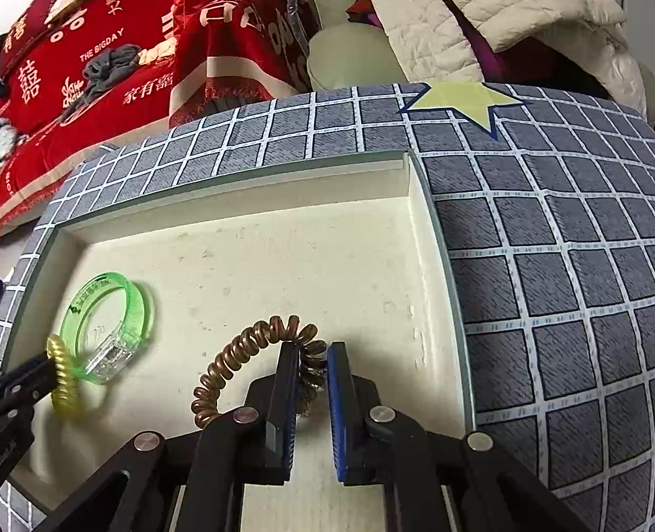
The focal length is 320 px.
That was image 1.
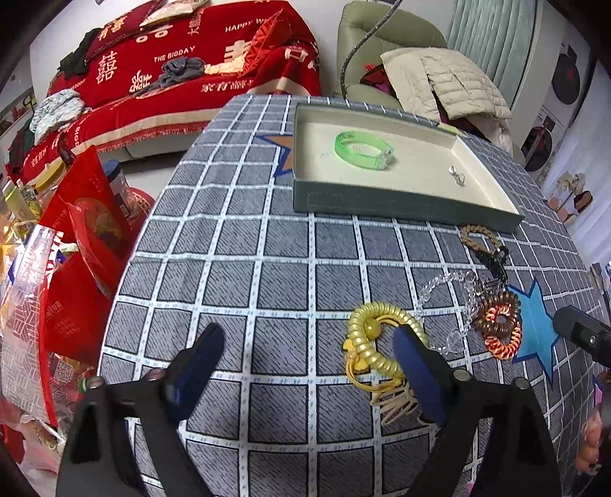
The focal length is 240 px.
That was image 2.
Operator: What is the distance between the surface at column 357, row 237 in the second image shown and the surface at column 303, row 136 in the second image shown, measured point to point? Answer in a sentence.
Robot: That's roughly 18.2 cm.
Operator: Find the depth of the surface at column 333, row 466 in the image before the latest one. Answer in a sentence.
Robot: I'd estimate 11.7 cm.
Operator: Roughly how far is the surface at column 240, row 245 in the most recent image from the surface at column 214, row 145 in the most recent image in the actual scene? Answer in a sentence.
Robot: They're about 17.2 cm apart.
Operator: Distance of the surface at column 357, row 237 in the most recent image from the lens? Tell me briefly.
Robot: Maybe 19.6 cm.
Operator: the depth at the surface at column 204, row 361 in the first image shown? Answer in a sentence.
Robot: That's 15.3 cm.
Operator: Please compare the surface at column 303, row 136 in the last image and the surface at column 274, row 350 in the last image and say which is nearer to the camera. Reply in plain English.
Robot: Going with the surface at column 274, row 350 in the last image.
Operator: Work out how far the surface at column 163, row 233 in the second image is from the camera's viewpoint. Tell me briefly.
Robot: Close to 18.2 cm.
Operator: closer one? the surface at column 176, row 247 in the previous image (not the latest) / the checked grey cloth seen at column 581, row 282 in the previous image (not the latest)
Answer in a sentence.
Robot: It's the checked grey cloth seen at column 581, row 282 in the previous image (not the latest).
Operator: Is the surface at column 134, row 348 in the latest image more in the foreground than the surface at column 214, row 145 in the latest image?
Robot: yes
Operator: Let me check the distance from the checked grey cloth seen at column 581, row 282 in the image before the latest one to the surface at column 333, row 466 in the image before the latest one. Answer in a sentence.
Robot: It comes to 16.1 cm.
